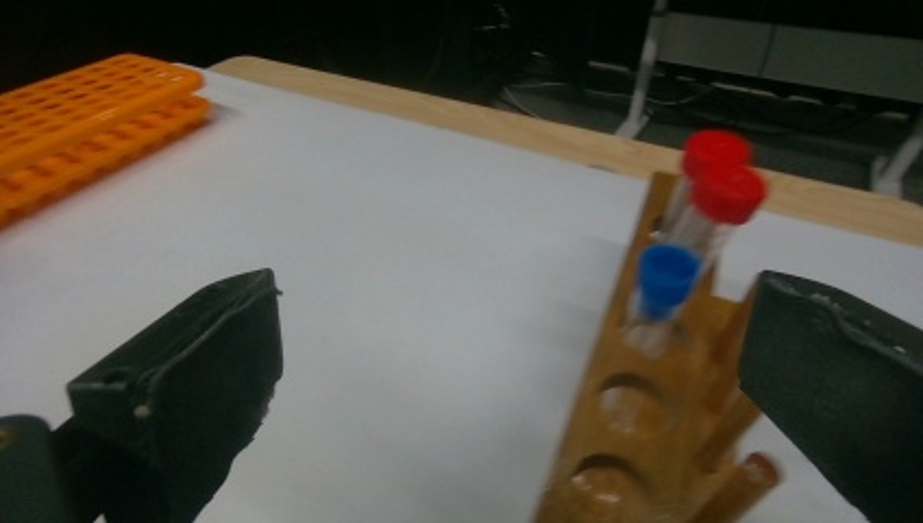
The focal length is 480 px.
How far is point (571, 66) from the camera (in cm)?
172.1
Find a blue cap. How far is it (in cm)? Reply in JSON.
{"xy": [667, 271], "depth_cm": 13.5}
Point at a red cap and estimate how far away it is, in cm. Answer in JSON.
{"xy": [728, 188], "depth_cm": 14.3}
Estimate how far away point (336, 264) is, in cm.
31.6
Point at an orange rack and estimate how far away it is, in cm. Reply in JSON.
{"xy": [85, 120], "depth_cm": 38.0}
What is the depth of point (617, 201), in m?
0.357
